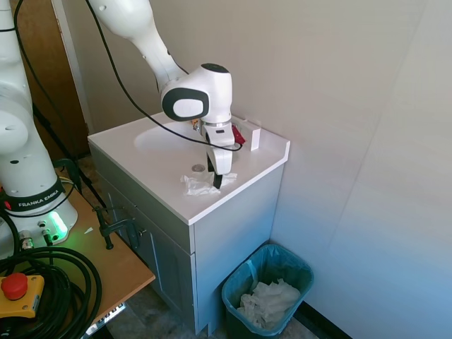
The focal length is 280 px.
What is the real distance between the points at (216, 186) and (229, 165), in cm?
12.5
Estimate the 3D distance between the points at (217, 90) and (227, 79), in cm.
3.3
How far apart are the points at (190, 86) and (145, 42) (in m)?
0.148
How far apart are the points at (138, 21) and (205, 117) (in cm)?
25.3
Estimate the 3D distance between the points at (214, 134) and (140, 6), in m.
0.308
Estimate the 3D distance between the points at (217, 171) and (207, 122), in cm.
12.7
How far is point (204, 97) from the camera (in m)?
0.646
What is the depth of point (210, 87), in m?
0.648
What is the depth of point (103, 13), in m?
0.512
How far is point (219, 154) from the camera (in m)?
0.696
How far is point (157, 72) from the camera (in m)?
0.709
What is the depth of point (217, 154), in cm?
69.4
